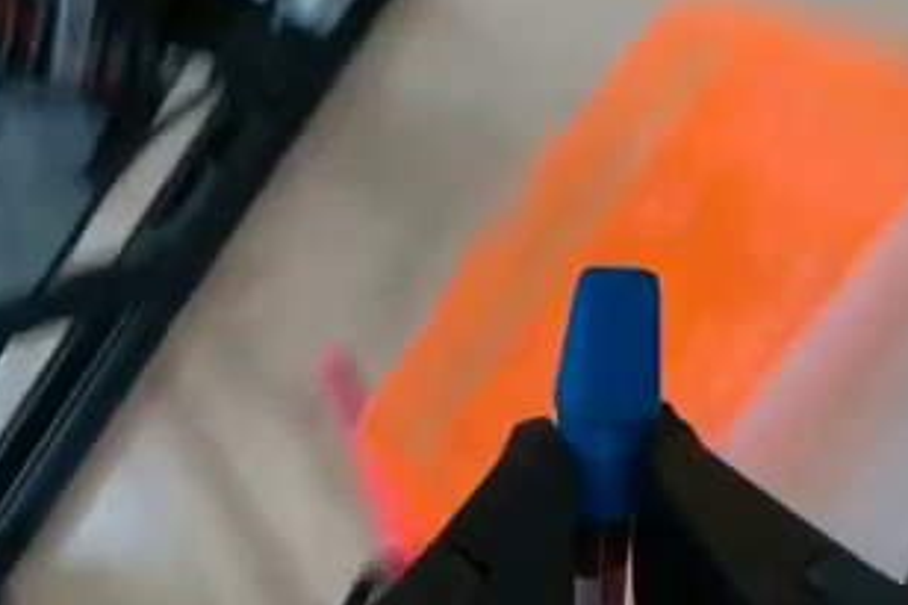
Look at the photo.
What width must the gripper clear to close on the blue end cap (centimeters)? A rough figure will do. Answer: 1 cm, roughly.
real length of the blue end cap (centimeters)? A rough figure will do. Answer: It's about 3 cm long.
